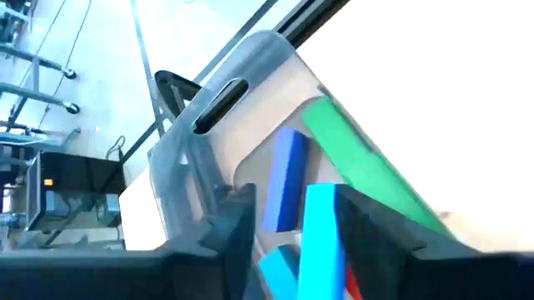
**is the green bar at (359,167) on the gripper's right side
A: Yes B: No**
A

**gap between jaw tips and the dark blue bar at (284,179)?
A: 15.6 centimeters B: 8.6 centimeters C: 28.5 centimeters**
B

